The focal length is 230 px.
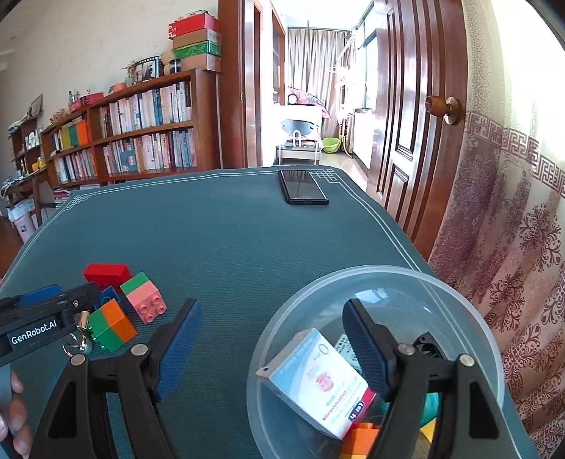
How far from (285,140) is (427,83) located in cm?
252.9

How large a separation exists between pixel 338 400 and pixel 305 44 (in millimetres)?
5098

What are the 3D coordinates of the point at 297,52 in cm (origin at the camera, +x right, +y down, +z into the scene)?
(33.5, -350.3, 362.1)

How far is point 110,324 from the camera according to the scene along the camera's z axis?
153 mm

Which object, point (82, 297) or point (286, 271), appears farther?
point (286, 271)

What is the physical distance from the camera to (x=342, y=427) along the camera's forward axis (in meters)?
0.104

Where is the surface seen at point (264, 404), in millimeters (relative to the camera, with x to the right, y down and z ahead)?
(-10, 110, 118)

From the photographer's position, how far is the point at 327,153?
12.904 ft

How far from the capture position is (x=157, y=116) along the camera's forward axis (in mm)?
993

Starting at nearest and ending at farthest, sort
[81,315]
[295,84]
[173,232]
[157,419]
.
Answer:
1. [157,419]
2. [81,315]
3. [173,232]
4. [295,84]

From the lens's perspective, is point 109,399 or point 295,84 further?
point 295,84

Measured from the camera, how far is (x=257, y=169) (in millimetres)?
550

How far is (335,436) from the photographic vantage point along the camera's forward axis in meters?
0.102

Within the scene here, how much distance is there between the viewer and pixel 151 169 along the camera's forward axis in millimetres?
1144

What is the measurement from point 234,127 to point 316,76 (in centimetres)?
379.0

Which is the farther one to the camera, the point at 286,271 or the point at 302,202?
the point at 302,202

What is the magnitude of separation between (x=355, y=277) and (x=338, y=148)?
4.352m

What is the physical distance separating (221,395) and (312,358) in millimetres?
84

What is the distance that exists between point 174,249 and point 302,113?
4.253 m

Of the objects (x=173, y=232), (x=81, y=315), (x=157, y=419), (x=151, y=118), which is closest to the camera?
(x=157, y=419)

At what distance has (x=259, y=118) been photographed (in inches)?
78.06

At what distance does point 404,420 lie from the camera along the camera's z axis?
3.9 cm

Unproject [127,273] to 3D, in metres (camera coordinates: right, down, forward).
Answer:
(-0.177, 0.048, 0.222)
